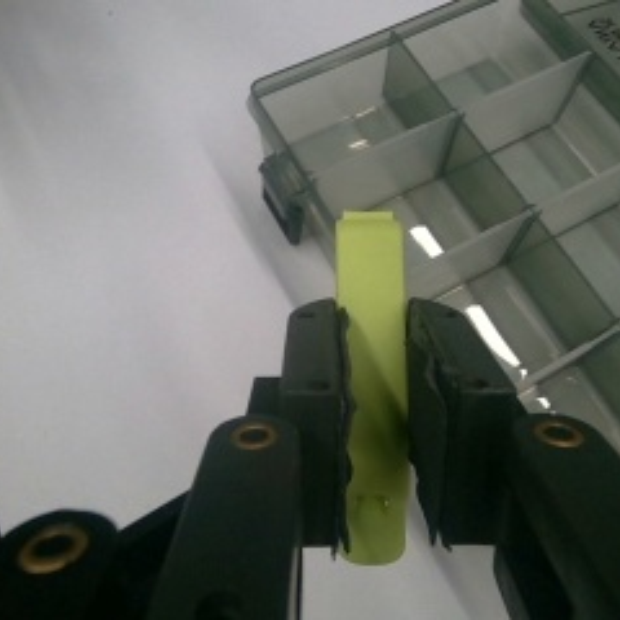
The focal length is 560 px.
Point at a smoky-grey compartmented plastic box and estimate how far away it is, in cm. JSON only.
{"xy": [610, 148], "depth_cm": 24.6}
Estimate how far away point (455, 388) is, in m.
0.069
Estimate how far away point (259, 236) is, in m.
0.239
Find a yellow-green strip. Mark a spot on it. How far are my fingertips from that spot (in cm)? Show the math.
Where the fingertips would meet: pixel (366, 342), depth ≈ 11.2 cm
Yellow-green strip: pixel (370, 233), depth ≈ 9.4 cm
Forward = object depth - fingertip depth = 9.4 - 11.2 = -1.8 cm
Right of the fingertips ≈ -0.1 cm
Down from the fingertips ≈ -1.9 cm
Distance = √(forward² + right² + down²) = √((-1.8)² + (-0.1)² + (-1.9)²) = 2.6 cm
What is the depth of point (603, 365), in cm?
19.7
